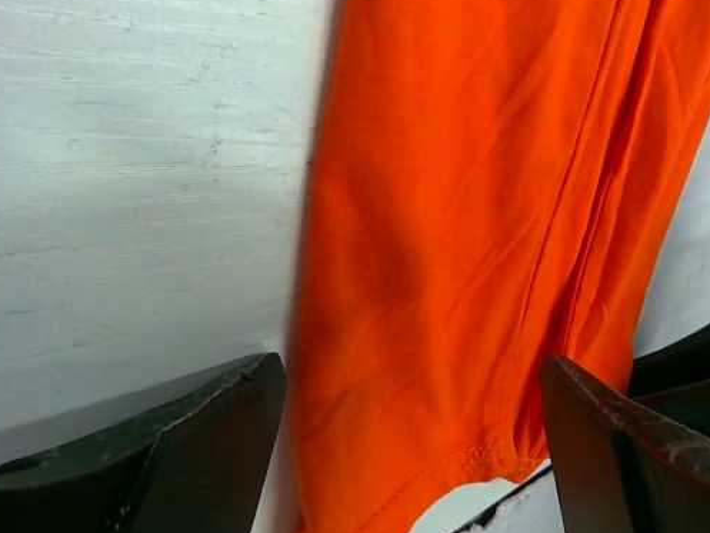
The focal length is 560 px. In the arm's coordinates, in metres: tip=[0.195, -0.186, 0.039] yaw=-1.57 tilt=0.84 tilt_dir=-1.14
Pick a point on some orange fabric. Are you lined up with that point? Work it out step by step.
Orange fabric: at (519, 105)
Spot straight below the gripper: (362, 337)
Offset right in the picture: about 0.062 m
Offset up in the picture: about 0.055 m
Picture right, in the arm's axes = (cos(yaw), sin(yaw)) = (cos(-1.57), sin(-1.57)) = (0.001, -1.000)
Picture up, in the arm's axes = (-sin(yaw), cos(yaw)) = (1.000, 0.001)
Move = offset right * picture right + offset up * picture up = 0.062 * (0.001, -1.000) + 0.055 * (1.000, 0.001) = (0.055, -0.062) m
Goal = tip + move = (0.195, -0.186) + (0.055, -0.062) = (0.250, -0.248) m
Distance to move = sqrt(0.055^2 + (-0.062)^2) = 0.083 m
Lined up (within 0.02 m)? 0.083 >= 0.02, so no
